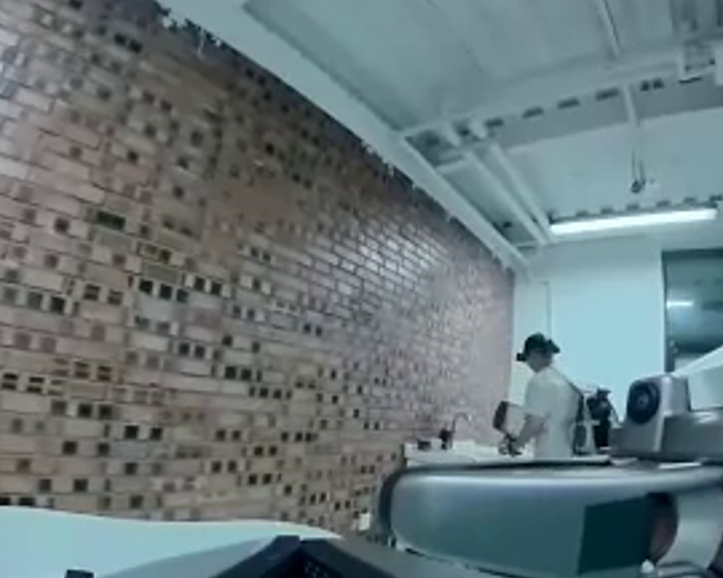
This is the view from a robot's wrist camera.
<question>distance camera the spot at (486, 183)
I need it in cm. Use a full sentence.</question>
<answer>Relative to the camera, the spot at (486, 183) sits at a depth of 327 centimetres.</answer>
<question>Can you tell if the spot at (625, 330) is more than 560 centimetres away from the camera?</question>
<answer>No</answer>
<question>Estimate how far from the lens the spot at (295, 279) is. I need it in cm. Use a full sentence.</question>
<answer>The spot at (295, 279) is at a depth of 172 centimetres.</answer>
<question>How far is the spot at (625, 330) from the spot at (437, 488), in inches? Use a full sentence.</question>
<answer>From the spot at (625, 330) to the spot at (437, 488) it is 156 inches.</answer>
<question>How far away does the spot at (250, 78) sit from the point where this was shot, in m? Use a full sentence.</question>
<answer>The spot at (250, 78) is at a depth of 1.62 metres.</answer>
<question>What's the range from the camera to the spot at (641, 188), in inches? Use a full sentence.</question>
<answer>The spot at (641, 188) lies at roughly 97 inches from the camera.</answer>
